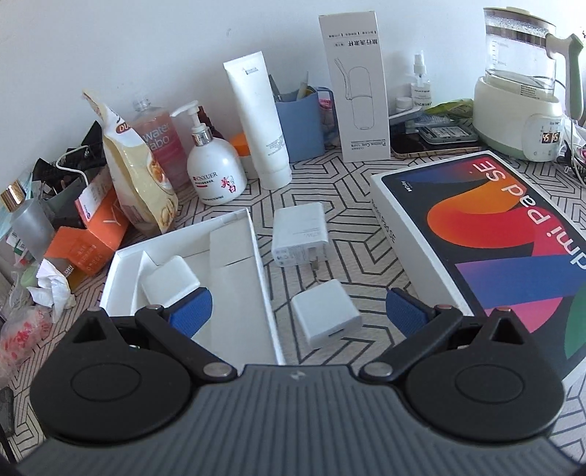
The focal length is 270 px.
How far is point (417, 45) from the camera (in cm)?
37.6
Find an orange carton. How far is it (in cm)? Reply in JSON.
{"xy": [88, 248], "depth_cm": 28.5}
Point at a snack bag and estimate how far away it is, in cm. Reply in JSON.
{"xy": [147, 197], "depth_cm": 28.2}
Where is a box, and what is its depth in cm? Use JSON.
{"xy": [351, 35], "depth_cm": 27.1}
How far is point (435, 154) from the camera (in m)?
0.37
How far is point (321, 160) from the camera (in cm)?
41.8
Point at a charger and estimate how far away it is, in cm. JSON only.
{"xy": [300, 230], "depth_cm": 26.2}
